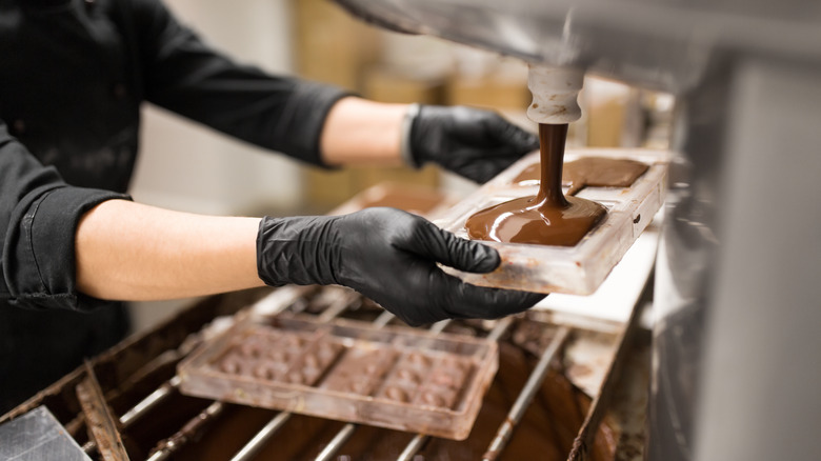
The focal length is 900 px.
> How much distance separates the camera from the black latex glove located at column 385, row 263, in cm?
61.2
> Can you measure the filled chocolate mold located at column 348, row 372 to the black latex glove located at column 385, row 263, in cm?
24.8
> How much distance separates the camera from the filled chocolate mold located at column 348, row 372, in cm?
83.2
